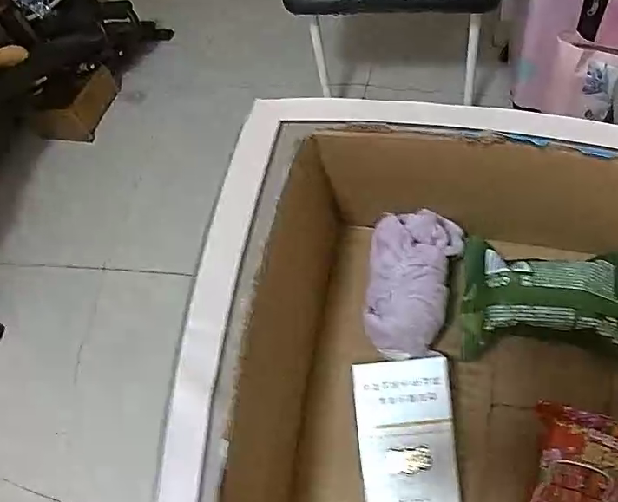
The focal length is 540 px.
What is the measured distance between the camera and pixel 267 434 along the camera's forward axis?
0.946 ft

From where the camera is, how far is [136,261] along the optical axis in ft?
4.485

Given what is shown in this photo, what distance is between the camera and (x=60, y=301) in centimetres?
138.6

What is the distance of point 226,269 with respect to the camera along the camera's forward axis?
1.388 feet

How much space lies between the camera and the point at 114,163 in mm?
1550

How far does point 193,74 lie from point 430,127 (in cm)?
137.7

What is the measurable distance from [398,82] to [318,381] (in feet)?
4.064

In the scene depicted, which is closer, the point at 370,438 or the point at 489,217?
the point at 370,438

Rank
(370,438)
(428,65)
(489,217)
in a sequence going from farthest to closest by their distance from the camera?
(428,65), (489,217), (370,438)

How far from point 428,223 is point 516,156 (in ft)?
0.235

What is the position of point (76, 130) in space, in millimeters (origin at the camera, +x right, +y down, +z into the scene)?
(-774, -423, 1617)

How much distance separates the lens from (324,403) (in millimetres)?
345

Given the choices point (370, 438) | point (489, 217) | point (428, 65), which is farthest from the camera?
point (428, 65)

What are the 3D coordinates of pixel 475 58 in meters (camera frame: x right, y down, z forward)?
(0.353, -0.460, 1.139)

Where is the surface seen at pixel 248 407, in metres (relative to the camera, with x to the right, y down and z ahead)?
(-0.033, 0.078, 0.264)

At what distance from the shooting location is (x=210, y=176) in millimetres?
1424

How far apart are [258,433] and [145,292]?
3.652ft

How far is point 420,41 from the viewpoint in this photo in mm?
1495

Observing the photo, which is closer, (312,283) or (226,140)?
(312,283)

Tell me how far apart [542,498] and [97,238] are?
1402 mm

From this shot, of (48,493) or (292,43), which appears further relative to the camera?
(292,43)

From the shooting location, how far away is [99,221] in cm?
146.5

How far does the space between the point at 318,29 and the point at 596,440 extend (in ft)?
3.621
